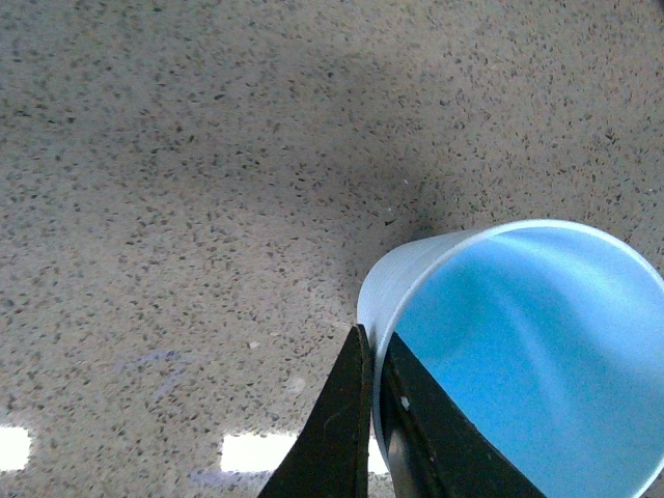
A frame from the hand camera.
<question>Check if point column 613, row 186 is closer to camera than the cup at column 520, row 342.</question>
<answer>no</answer>
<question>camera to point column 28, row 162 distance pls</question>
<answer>~16.1cm</answer>
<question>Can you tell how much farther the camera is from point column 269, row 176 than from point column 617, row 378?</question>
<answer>~6.9cm</answer>
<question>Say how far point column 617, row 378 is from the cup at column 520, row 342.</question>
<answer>~3.8cm</answer>
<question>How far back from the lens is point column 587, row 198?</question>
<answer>~21.0cm</answer>
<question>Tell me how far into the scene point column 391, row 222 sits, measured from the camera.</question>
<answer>~19.2cm</answer>
